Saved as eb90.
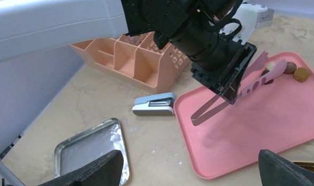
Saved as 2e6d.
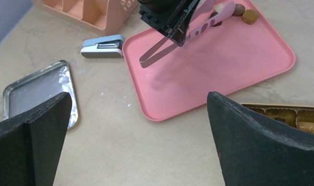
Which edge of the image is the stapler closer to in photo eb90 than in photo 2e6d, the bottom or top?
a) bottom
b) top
a)
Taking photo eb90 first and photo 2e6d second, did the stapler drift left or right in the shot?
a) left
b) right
a)
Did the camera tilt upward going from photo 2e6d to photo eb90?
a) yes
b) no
a)
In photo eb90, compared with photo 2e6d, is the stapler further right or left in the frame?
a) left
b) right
b)
